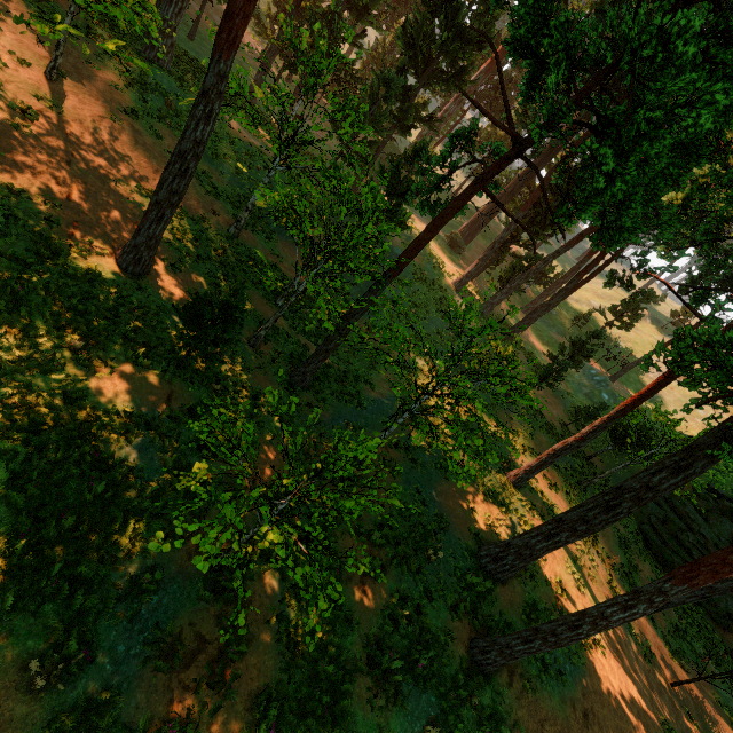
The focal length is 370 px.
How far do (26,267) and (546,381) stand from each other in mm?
26626

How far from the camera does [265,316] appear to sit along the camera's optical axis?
1708 cm

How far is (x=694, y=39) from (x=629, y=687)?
20.1 m

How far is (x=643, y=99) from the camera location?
810cm

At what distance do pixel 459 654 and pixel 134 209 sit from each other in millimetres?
19671

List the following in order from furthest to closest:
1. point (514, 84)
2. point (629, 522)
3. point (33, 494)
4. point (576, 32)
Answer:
1. point (514, 84)
2. point (629, 522)
3. point (576, 32)
4. point (33, 494)

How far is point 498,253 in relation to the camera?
36625 millimetres

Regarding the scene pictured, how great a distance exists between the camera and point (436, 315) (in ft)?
93.8

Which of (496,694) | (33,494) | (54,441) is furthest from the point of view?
(496,694)

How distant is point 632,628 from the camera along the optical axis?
54.9 ft

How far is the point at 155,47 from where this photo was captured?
21188 millimetres

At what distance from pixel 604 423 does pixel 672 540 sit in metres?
16.5

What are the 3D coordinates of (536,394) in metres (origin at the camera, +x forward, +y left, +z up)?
(29.81, -13.83, -2.28)

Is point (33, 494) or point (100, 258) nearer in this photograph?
point (33, 494)

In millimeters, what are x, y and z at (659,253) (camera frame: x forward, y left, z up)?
(15594, -12451, 4800)

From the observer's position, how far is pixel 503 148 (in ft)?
43.8

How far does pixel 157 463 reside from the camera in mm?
9172

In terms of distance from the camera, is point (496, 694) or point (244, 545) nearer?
point (244, 545)

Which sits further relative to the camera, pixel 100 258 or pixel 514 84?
pixel 514 84

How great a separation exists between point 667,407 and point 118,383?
55.1 m

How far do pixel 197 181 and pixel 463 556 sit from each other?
22035mm

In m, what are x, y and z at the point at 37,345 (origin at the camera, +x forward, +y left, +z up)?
(9.15, 8.22, 0.53)

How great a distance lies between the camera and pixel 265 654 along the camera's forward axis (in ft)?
25.9
